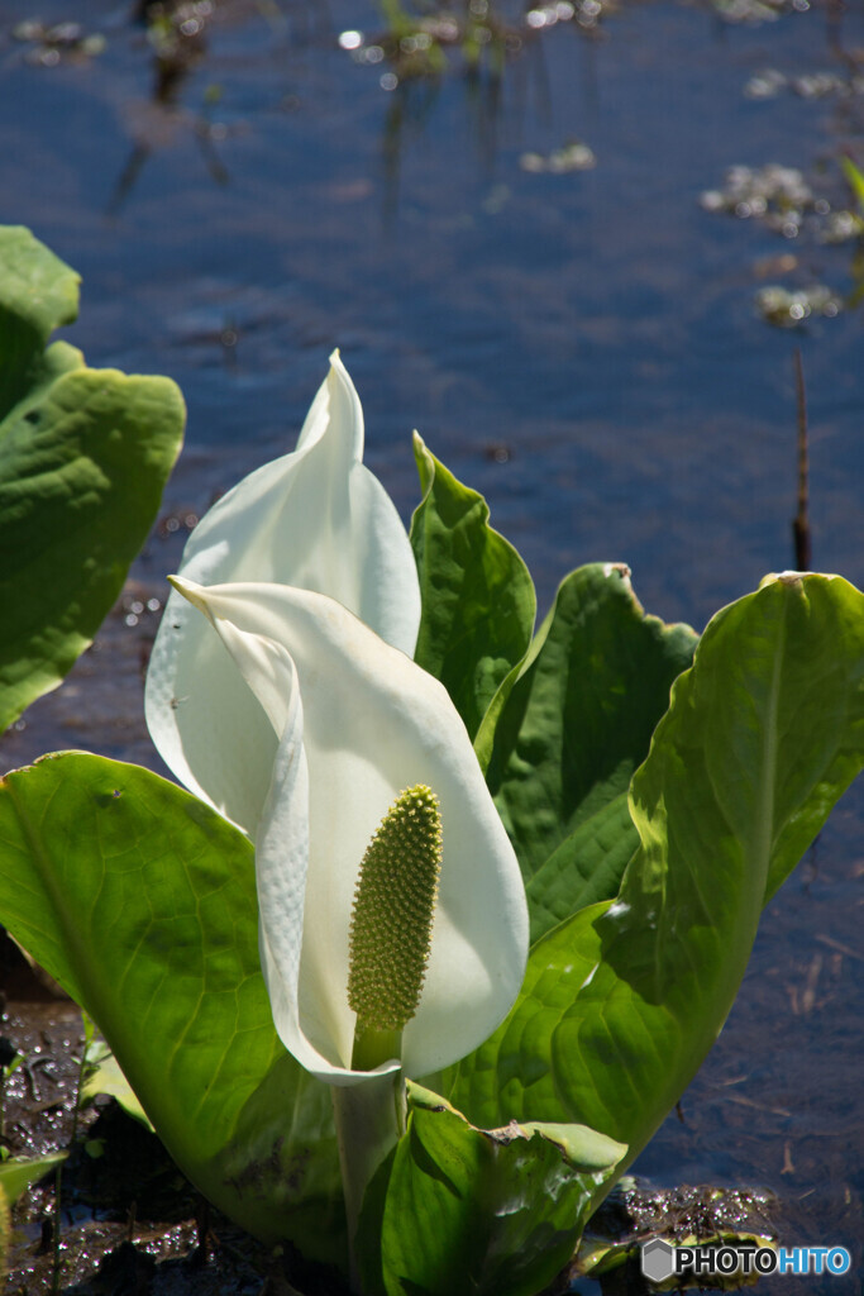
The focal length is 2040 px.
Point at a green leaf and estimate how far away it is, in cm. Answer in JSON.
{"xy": [581, 739], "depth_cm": 55.2}
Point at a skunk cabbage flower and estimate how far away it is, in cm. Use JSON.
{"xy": [338, 765], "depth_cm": 46.3}
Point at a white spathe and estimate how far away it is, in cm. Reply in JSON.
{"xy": [337, 815], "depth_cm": 47.0}
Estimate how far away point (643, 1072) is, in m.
0.495
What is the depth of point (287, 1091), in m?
0.504
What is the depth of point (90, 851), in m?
0.485
